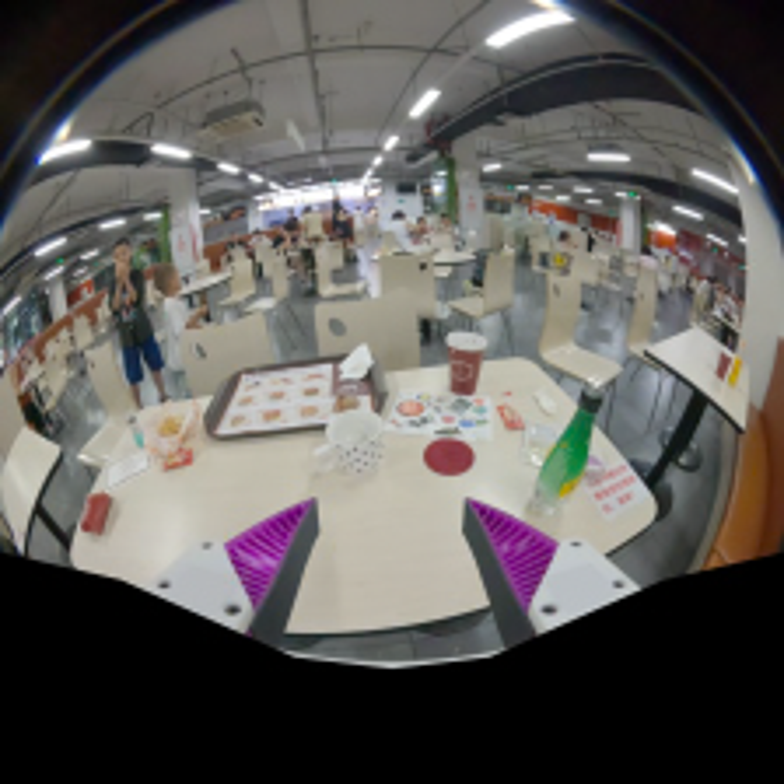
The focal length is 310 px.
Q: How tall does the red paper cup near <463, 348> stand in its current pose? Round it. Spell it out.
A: twelve centimetres
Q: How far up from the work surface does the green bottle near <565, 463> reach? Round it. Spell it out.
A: twenty-one centimetres
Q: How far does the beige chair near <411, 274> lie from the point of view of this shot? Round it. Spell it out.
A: one hundred seventy-nine centimetres
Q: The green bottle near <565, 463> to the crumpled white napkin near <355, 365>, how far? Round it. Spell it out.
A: fifty-five centimetres
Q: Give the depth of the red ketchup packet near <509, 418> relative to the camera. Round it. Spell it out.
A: sixty centimetres
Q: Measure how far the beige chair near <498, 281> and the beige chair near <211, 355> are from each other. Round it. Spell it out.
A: one hundred eighty-two centimetres
